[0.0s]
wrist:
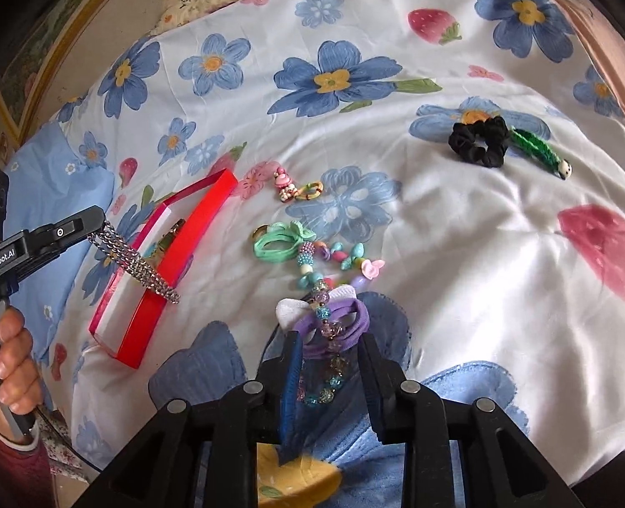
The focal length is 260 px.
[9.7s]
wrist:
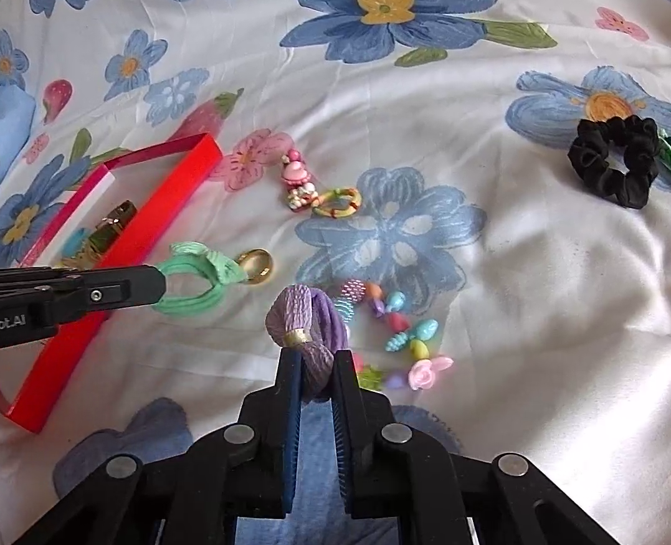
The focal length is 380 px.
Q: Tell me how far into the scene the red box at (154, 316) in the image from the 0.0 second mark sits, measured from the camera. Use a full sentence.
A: In camera coordinates, the red box at (154, 316) in the image from the 0.0 second mark has a depth of 23.1 cm.
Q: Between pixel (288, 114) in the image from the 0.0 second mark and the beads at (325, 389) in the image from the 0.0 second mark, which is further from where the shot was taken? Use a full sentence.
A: Of the beads at (325, 389) in the image from the 0.0 second mark and pixel (288, 114) in the image from the 0.0 second mark, the one with the larger depth is pixel (288, 114) in the image from the 0.0 second mark.
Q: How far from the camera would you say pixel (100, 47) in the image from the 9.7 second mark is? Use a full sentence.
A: As far as I can tell, pixel (100, 47) in the image from the 9.7 second mark is 51.1 cm from the camera.
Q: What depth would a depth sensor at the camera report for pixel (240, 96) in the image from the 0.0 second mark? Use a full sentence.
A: The distance between the lens and pixel (240, 96) in the image from the 0.0 second mark is 51.3 cm.
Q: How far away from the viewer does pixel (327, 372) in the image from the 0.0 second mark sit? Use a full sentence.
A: The range from the camera to pixel (327, 372) in the image from the 0.0 second mark is 13.2 cm.
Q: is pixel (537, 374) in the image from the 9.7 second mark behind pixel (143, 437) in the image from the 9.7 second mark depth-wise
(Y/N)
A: N
